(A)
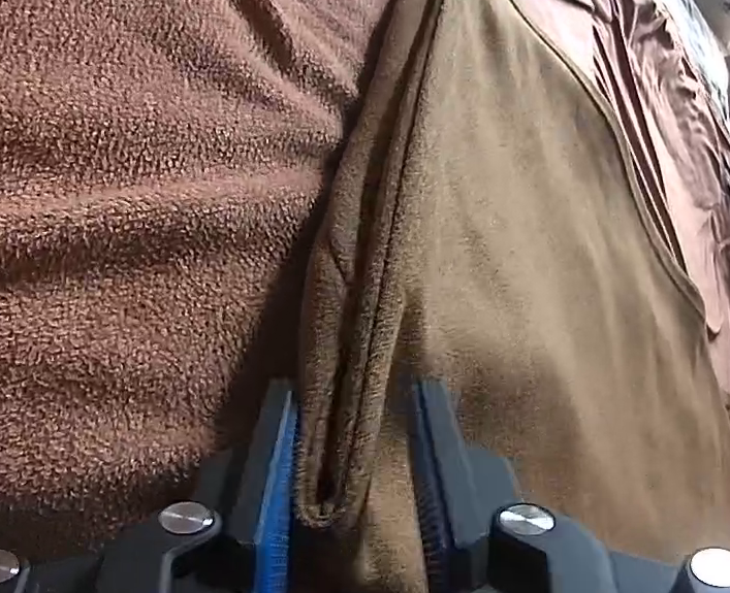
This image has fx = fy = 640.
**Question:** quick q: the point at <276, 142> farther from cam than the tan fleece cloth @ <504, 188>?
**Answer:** no

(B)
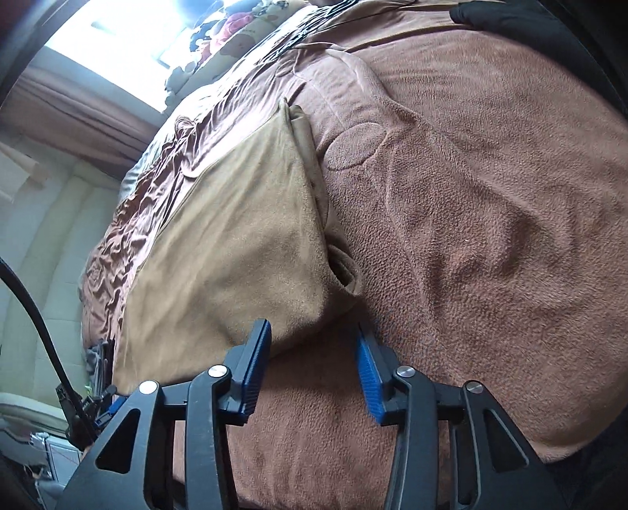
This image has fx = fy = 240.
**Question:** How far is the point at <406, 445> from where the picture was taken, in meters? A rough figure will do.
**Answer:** approximately 0.05 m

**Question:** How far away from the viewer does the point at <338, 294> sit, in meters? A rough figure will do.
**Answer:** approximately 0.13 m

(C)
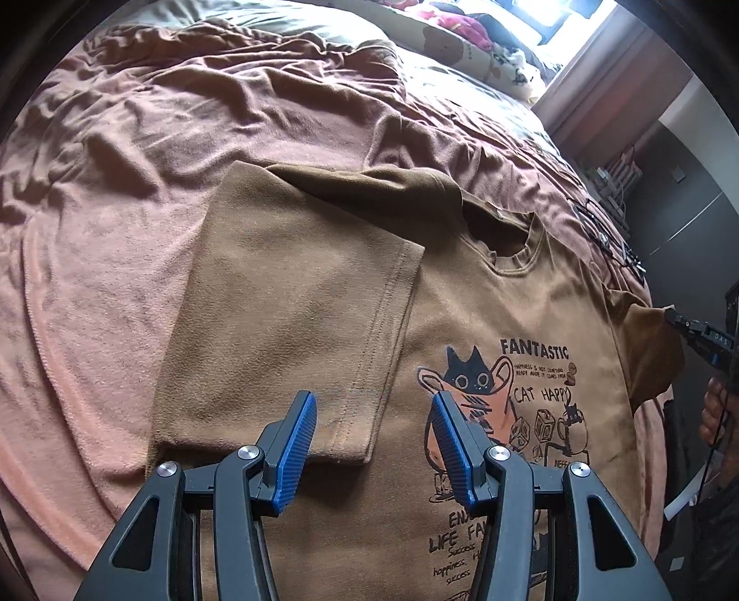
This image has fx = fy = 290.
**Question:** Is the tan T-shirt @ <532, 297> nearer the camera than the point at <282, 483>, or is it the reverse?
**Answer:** the point at <282, 483>

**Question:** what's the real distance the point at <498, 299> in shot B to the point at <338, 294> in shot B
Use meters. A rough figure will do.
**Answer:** approximately 0.08 m

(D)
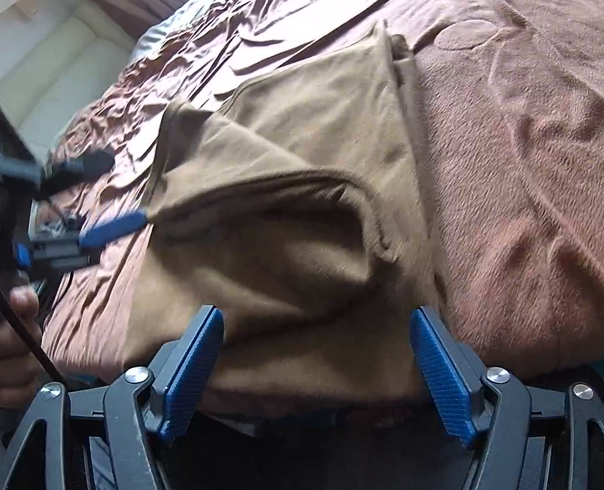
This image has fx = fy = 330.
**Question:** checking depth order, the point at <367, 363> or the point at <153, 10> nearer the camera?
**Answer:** the point at <367, 363>

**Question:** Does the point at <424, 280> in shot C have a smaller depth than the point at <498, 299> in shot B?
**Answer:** no

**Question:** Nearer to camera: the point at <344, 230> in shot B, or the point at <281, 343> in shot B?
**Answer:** the point at <281, 343> in shot B

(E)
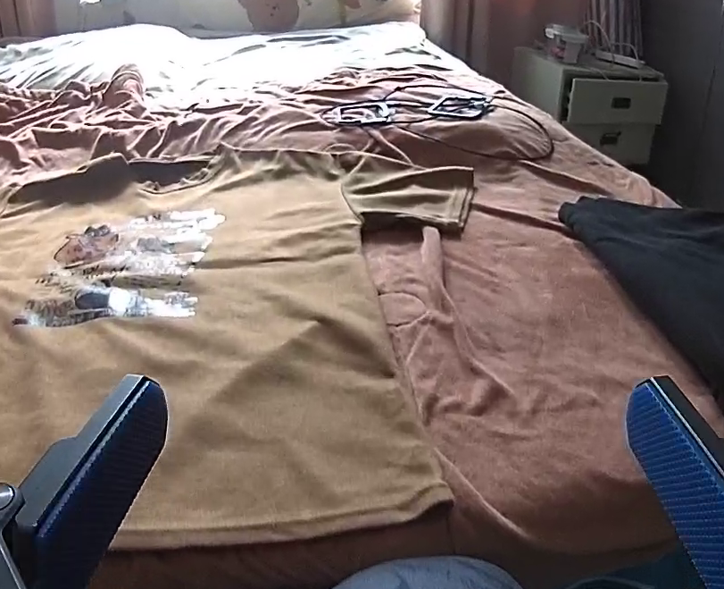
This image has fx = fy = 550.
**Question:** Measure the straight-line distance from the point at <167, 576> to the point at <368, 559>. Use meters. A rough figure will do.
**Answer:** approximately 0.11 m

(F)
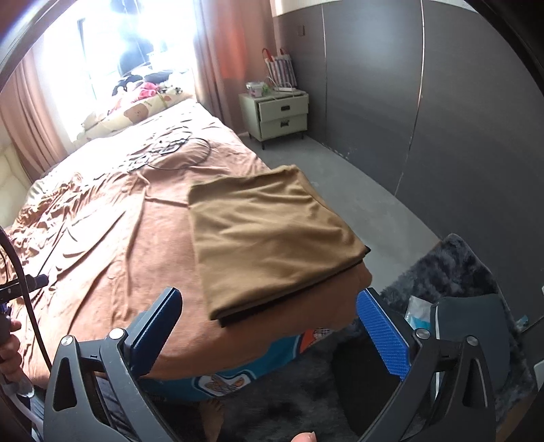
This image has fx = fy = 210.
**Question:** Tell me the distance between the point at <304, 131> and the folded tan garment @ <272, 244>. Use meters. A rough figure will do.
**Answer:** approximately 1.77 m

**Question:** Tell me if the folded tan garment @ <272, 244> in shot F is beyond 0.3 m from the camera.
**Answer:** yes

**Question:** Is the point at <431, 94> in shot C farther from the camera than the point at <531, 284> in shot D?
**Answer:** yes

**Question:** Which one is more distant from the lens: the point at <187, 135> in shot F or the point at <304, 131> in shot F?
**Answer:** the point at <304, 131> in shot F

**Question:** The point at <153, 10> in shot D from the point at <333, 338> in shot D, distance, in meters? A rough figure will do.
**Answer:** approximately 1.92 m

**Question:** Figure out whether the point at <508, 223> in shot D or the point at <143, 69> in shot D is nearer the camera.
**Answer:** the point at <508, 223> in shot D

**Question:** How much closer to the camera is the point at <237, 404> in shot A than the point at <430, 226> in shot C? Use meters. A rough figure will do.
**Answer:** 0.12 m

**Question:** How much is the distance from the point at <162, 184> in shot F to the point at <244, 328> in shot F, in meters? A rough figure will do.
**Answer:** approximately 0.50 m

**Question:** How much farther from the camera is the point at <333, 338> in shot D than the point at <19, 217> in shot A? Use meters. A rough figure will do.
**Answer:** 0.07 m

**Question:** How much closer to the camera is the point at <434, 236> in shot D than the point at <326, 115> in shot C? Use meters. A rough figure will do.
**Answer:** 0.12 m

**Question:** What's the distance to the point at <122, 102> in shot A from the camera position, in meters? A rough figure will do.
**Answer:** approximately 0.12 m

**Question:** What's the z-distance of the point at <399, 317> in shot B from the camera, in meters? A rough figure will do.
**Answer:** approximately 0.12 m

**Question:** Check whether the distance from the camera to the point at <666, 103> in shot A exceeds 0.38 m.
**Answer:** yes

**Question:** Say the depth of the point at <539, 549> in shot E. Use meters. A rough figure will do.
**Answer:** approximately 0.30 m

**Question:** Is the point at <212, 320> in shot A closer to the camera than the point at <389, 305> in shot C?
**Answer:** yes

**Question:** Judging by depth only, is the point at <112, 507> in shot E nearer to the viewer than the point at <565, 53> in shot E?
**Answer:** yes

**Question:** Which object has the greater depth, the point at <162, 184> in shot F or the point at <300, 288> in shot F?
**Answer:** the point at <162, 184> in shot F

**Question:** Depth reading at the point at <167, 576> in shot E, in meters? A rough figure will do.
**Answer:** approximately 0.26 m

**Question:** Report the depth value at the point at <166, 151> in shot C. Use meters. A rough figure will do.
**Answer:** approximately 0.19 m

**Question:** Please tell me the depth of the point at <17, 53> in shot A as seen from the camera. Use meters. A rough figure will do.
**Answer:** approximately 0.10 m

